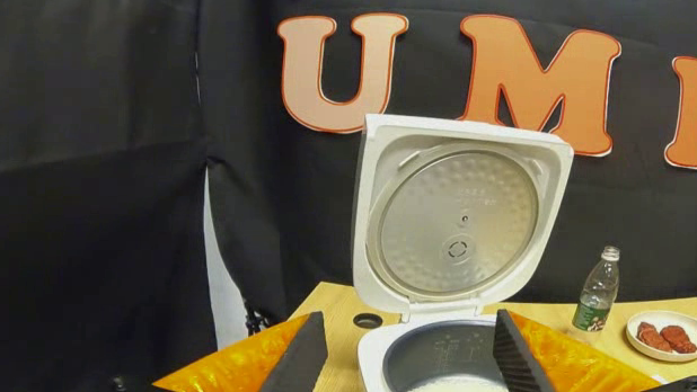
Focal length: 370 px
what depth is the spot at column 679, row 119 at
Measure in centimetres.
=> Approximately 53.9 cm
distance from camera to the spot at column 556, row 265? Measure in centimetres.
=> Approximately 71.7 cm
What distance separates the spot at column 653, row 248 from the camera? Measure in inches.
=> Approximately 24.5 in
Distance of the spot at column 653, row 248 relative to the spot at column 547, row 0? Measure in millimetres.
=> Approximately 710 mm
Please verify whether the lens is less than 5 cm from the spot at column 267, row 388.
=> No
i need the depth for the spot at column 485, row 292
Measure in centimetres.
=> Approximately 40.1 cm
